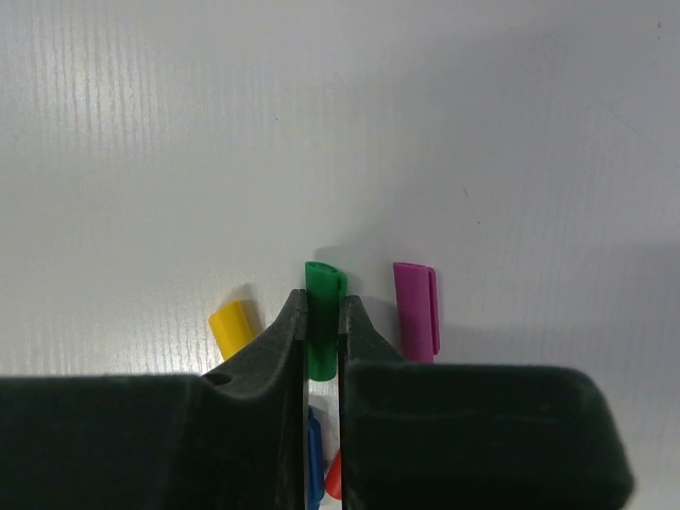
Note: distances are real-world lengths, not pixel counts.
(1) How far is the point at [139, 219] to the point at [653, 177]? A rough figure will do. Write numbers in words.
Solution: One hundred seventy-nine millimetres
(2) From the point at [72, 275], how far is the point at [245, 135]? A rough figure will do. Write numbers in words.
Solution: Eighty-four millimetres
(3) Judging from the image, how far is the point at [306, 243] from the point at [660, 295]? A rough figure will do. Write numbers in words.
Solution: One hundred twenty-six millimetres
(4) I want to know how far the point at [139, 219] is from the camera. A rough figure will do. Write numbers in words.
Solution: One hundred fifty millimetres
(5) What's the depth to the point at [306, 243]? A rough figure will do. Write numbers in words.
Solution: One hundred forty-eight millimetres
